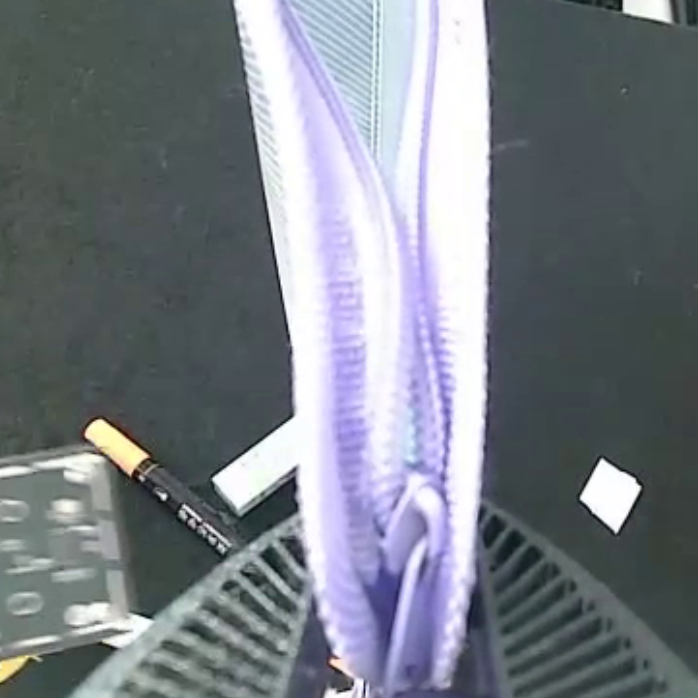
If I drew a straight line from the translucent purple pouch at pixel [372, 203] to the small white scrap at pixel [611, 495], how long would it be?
Around 26.9 cm.
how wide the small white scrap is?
Around 2.2 cm.
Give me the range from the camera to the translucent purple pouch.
Around 10.5 cm.
